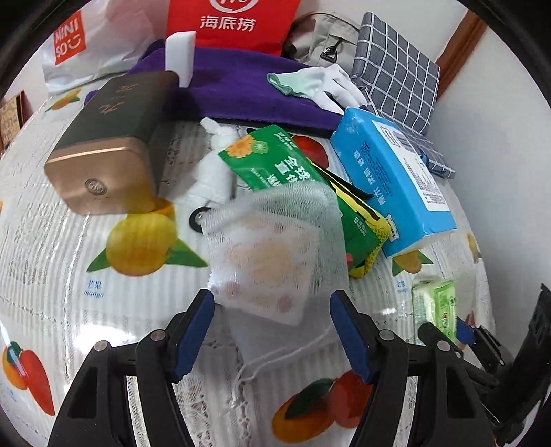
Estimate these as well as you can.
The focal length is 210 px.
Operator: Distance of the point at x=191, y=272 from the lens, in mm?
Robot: About 127 mm.
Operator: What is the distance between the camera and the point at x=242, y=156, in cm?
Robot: About 13.7 cm.
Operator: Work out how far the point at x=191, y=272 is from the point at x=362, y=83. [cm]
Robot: About 39.5 cm.
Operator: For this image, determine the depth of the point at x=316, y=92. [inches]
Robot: About 9.5 in.
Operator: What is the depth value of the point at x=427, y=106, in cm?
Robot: About 32.3 cm.
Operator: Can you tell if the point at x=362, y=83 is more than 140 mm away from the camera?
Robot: Yes.
